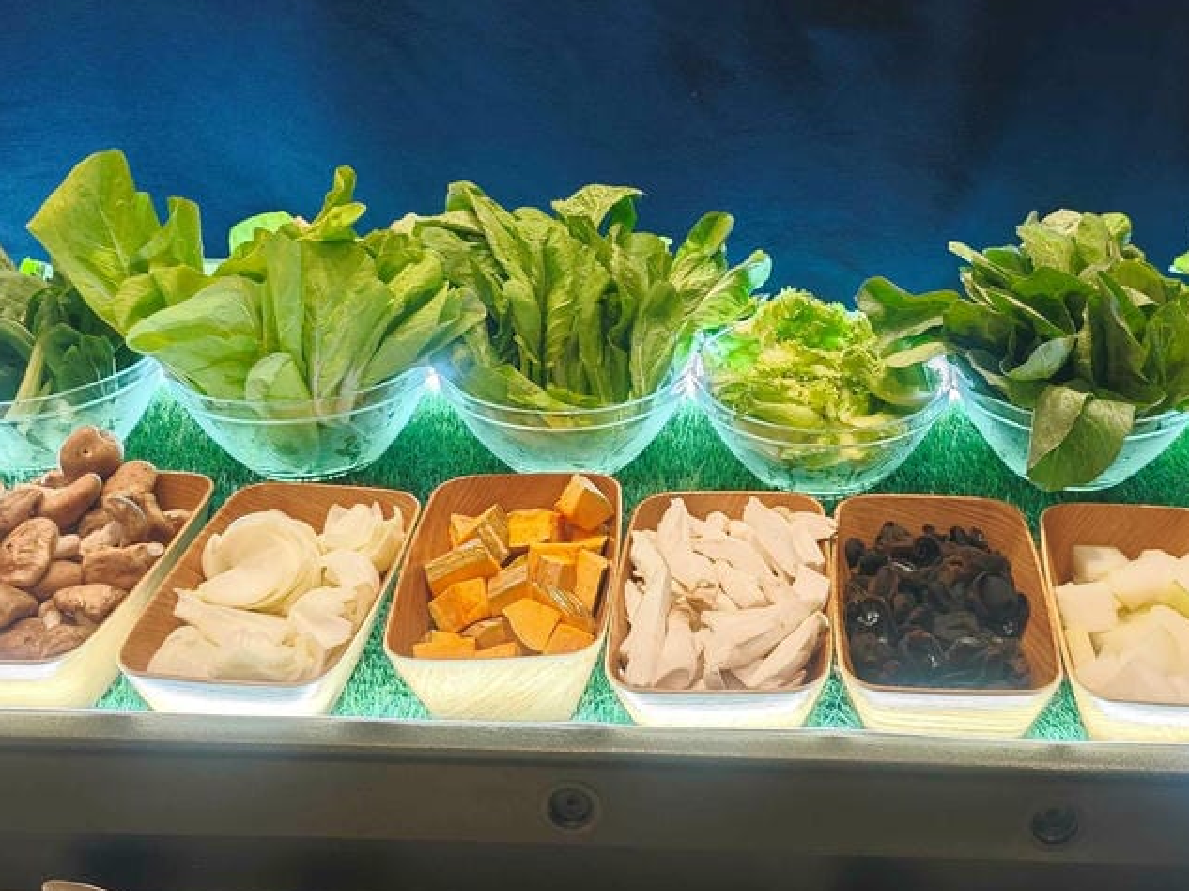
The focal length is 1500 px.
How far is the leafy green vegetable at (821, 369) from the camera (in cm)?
133.3
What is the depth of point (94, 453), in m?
1.145
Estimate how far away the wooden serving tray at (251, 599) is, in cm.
112.8
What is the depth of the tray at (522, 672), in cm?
113.1
